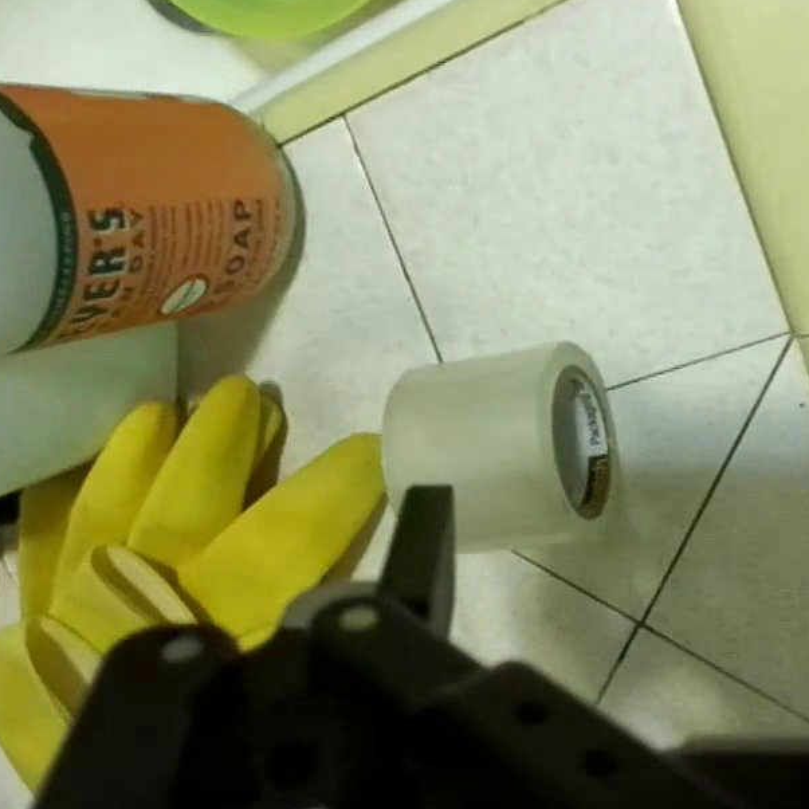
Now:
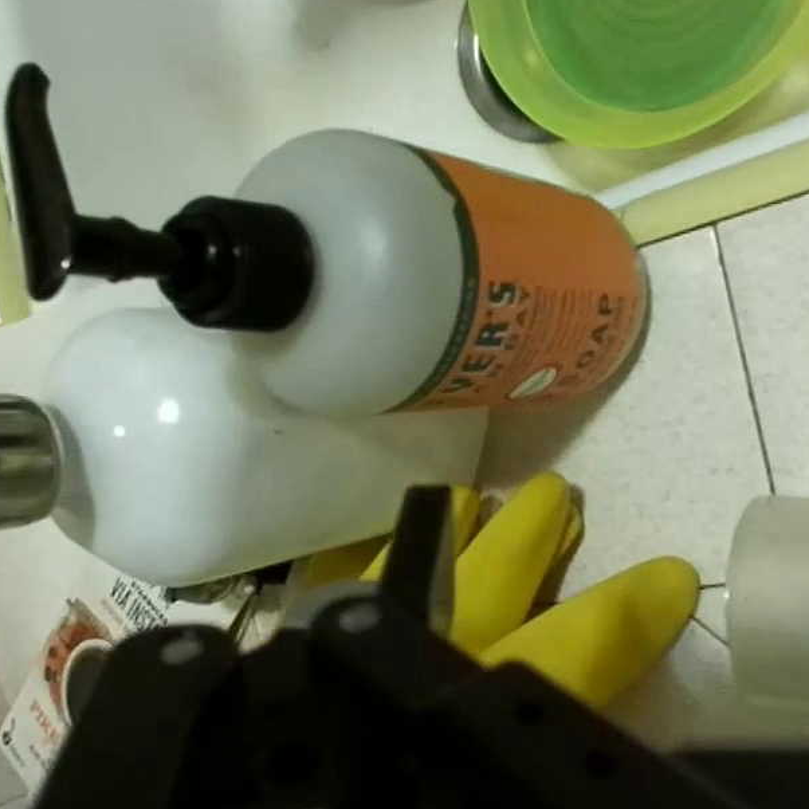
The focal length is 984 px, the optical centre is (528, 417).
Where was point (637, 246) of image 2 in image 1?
[279, 144]
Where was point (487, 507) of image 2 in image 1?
[186, 415]
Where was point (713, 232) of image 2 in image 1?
[343, 123]
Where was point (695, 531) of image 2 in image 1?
[382, 405]
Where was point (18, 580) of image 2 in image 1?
out of view
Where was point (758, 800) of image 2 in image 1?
on the gripper
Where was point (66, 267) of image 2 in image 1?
out of view
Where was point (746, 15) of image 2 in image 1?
out of view
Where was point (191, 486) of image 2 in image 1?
out of view
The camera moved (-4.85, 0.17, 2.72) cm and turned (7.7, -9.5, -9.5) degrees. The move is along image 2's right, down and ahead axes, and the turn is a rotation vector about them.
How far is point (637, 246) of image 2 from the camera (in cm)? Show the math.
In image 1: (279, 144)
Lens distortion: small
Corrected for the turn = (279, 144) rotated by (-7.7, 9.5, 9.5) degrees = (486, 265)
Parallax in x = 486 - 637 = -151 px
Pixels from centre = 486 - 528 = -42 px
Depth = (focal length × move right - pixels from centre × move ahead) / parallax = (984 × (-4.85) - (-42) × 2.72) / (-151) = (-4772.4 - (-114.24)) / (-151) = -4658.16 / (-151) = 30.8 cm
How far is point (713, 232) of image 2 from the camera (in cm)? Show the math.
In image 1: (343, 123)
Lens distortion: small
Corrected for the turn = (343, 123) rotated by (-7.7, 9.5, 9.5) degrees = (549, 253)
Parallax in x = 549 - 713 = -164 px
Pixels from centre = 549 - 528 = 21 px
Depth = (focal length × move right - pixels from centre × move ahead) / parallax = (984 × (-4.85) - 21 × 2.72) / (-164) = (-4772.4 - 57.12) / (-164) = -4829.52 / (-164) = 29.4 cm
